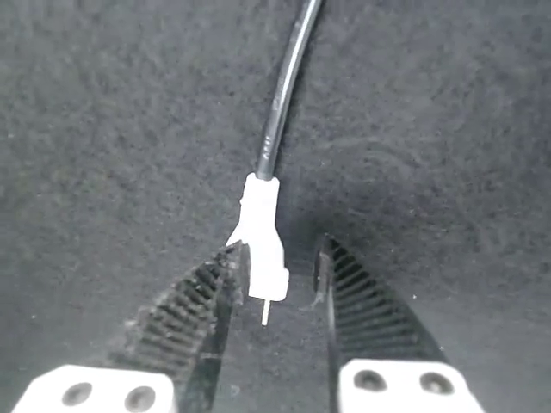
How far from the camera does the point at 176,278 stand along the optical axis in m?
0.14

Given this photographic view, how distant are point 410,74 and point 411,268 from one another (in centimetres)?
6.4

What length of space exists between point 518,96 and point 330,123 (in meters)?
0.05

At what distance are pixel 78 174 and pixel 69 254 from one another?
0.03 m

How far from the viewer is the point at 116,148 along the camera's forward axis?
0.11 m

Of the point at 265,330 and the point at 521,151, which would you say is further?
the point at 265,330

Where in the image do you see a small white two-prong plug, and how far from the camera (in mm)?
(263, 250), 118 mm

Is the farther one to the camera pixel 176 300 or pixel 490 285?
pixel 490 285

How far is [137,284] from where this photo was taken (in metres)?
0.14

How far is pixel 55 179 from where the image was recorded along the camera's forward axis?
0.387 ft

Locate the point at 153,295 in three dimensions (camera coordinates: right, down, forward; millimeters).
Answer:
(-42, 34, 141)

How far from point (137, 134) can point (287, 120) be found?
4.2 centimetres

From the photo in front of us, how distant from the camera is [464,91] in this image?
0.324ft

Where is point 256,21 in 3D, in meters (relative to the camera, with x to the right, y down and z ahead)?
(-0.003, -0.042, 0.093)

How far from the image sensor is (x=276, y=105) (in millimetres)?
101

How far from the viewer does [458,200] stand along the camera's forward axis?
0.12 metres

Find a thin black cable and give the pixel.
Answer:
[289, 77]

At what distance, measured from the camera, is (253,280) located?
0.12 metres
